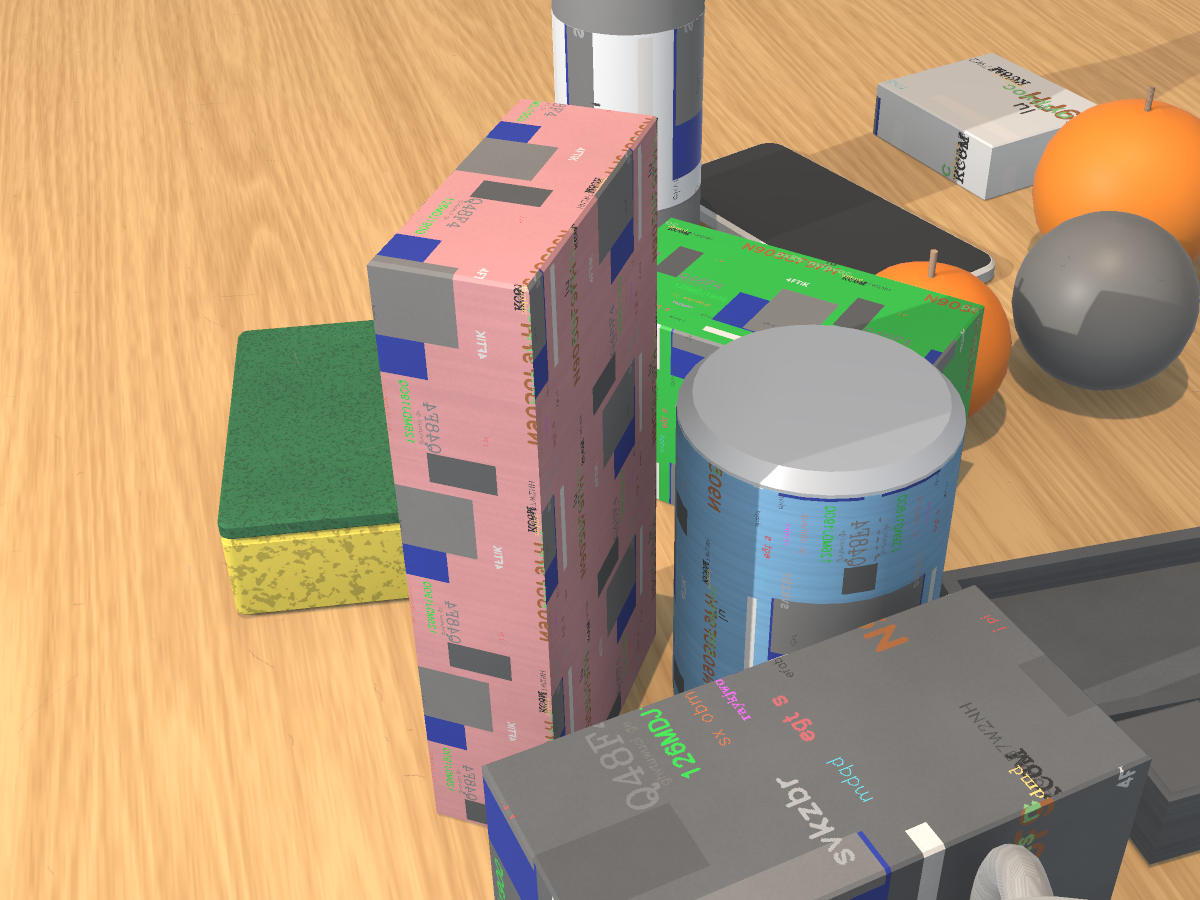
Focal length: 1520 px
lens-to-box at (975, 121) distance (centimetres):
70.7
which nearer the block at (1168, 782) or the ball at (1105, 300):
block
farther item, the spot at pixel (1030, 584) vs the spot at pixel (516, 339):
spot at pixel (1030, 584)
depth of the spot at pixel (897, 359) (centimetres):
40.1
